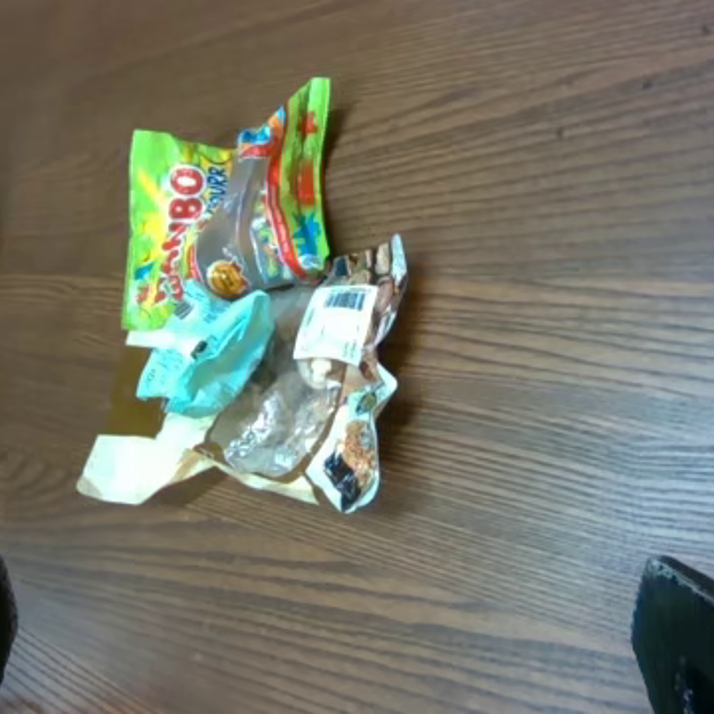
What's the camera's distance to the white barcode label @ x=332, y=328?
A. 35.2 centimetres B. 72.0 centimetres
A
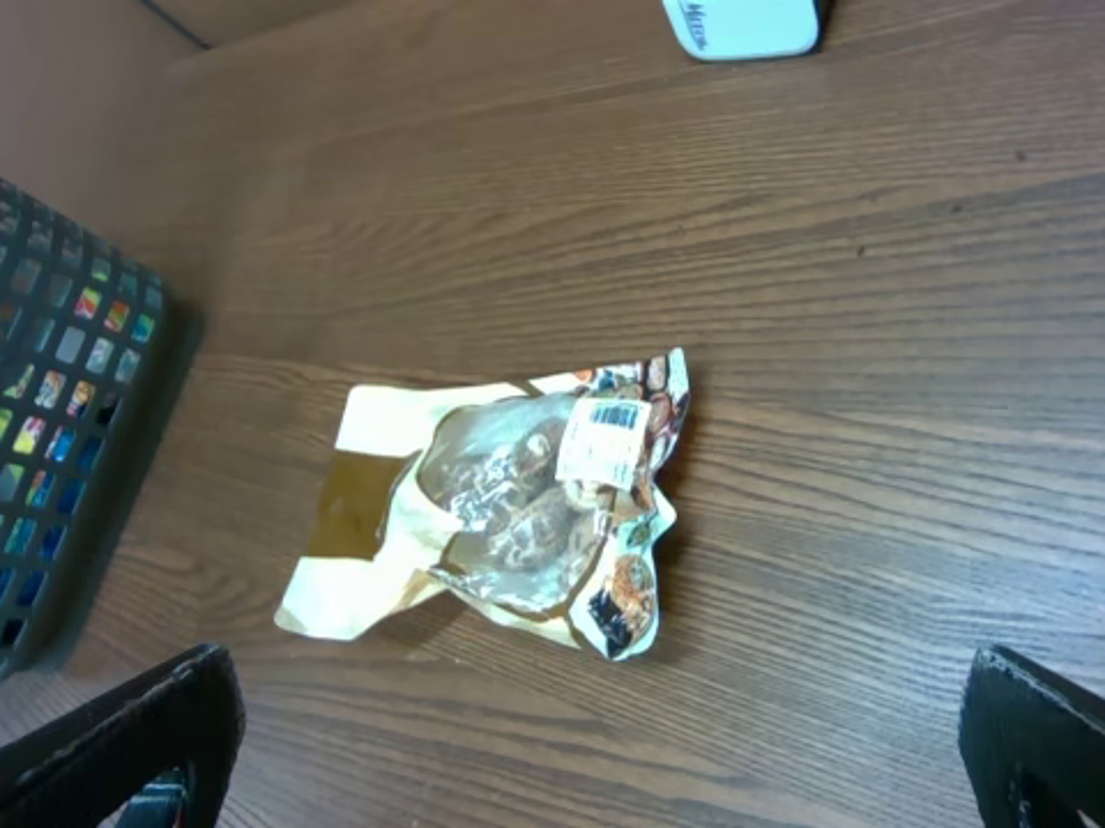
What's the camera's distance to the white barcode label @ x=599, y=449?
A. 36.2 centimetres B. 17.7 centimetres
A
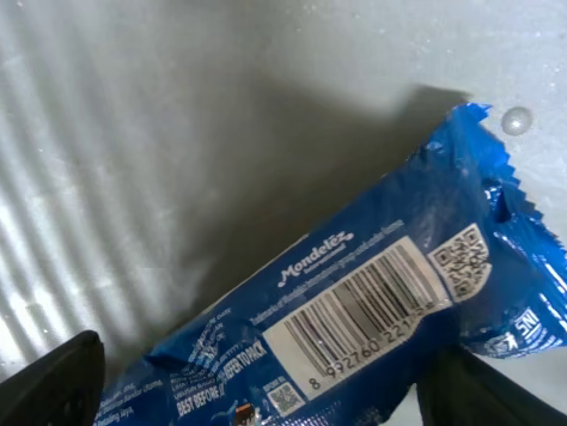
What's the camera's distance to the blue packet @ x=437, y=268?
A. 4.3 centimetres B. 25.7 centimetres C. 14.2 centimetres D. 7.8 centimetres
D
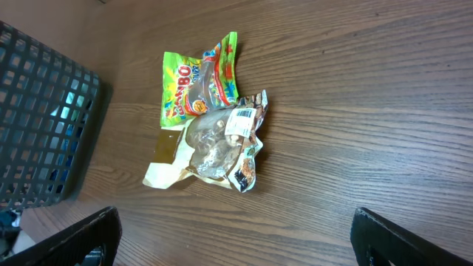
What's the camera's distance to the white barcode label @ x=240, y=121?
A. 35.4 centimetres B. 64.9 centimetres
A
